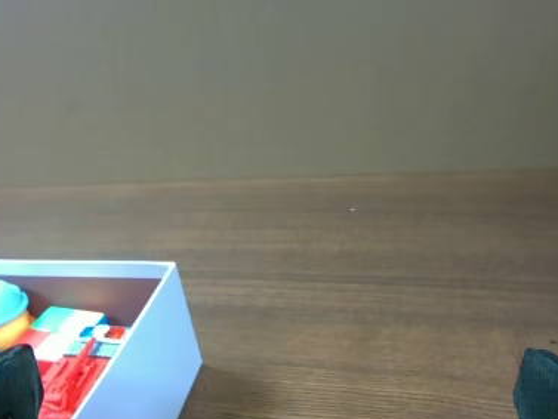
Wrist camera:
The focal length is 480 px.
How big is the sideways gap from the hand to the multicoloured two-by-two puzzle cube at (x=88, y=338), and which way, in centimetres? Digits only. Use signs: + is right. -11.9
If the end effector travels 7cm straight along where it's pointed, does it stop short of the multicoloured two-by-two puzzle cube at (x=88, y=338)? Return a boolean. true
